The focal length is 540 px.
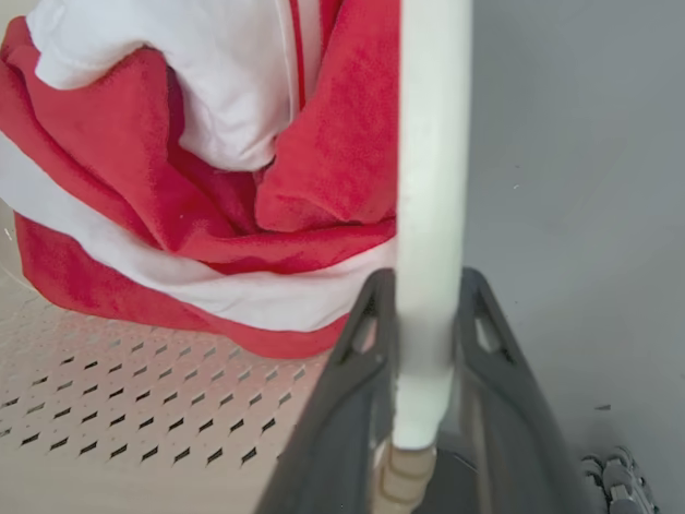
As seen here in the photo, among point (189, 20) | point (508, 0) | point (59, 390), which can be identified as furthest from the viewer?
point (508, 0)

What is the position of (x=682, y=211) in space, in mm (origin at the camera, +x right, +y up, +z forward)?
(258, 35, 379)

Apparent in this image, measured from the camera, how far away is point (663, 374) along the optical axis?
41.6 centimetres

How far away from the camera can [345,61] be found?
17.4cm

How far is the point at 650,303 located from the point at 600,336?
0.05 m

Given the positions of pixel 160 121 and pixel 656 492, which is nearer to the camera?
pixel 160 121

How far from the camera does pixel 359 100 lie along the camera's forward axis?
0.17 m

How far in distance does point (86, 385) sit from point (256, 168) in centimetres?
10.6

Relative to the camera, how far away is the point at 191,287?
196 mm

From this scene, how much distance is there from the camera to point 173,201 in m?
0.20

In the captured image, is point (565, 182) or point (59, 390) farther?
point (565, 182)

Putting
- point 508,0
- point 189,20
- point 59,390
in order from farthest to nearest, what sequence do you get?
point 508,0 → point 59,390 → point 189,20

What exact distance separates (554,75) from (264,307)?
1.031ft

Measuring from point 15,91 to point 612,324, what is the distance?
417 mm

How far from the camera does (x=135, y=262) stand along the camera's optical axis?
20.0 cm

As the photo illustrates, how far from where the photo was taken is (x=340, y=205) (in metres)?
0.18

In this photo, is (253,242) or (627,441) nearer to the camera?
(253,242)

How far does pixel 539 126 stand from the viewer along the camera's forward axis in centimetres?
40.5

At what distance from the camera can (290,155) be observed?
18.2cm

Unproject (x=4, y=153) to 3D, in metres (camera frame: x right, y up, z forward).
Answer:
(-0.133, 0.041, 0.230)

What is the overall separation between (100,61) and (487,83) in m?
0.30

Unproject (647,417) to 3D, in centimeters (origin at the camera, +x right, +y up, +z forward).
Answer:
(26.0, -13.8, 43.1)

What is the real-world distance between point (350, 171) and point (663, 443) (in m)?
0.42
